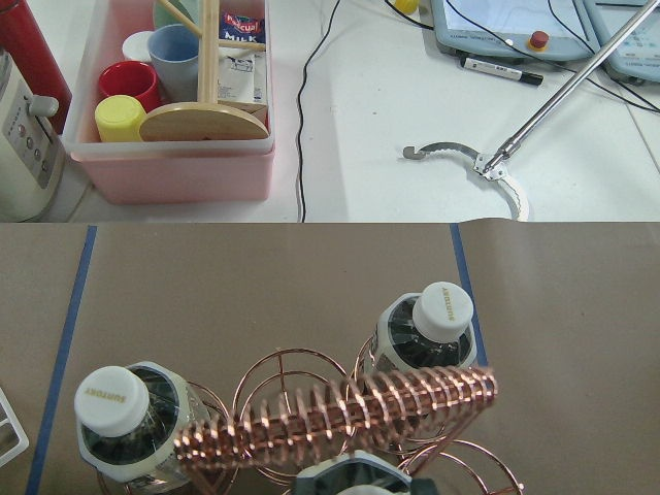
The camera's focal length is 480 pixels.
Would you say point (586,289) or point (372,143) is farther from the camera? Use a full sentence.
Of point (586,289) and point (372,143), the more distant from the viewpoint is point (372,143).

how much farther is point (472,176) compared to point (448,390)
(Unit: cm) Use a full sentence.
Point (472,176) sits deeper in the scene than point (448,390), by 56.1 cm.

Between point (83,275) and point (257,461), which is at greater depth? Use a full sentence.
Comparing point (83,275) with point (257,461), the object at greater depth is point (83,275).

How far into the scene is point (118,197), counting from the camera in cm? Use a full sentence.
The depth of point (118,197) is 62.7 cm.

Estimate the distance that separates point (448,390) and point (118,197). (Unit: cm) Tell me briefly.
Straight-line distance, point (448,390) to point (118,197): 57.3 cm.

